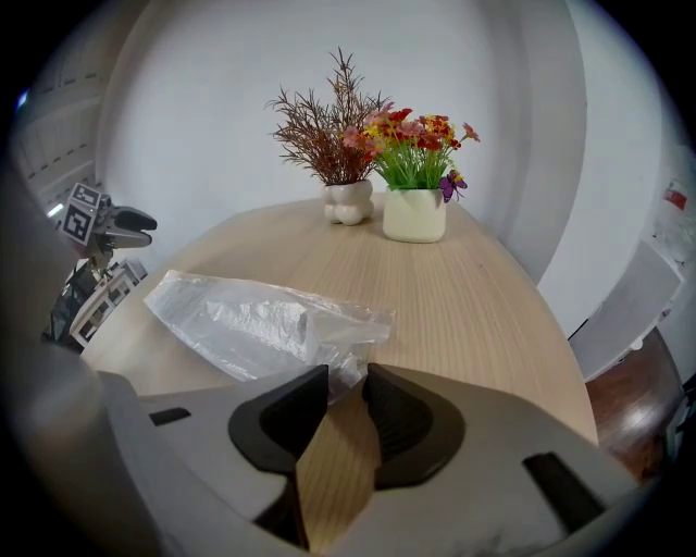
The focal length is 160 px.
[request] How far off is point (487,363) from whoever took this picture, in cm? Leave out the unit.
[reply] 9.3
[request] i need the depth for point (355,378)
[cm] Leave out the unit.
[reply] 10.6
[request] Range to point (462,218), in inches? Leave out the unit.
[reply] 11.9
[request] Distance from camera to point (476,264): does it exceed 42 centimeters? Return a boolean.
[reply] False
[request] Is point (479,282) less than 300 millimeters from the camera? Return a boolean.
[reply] True
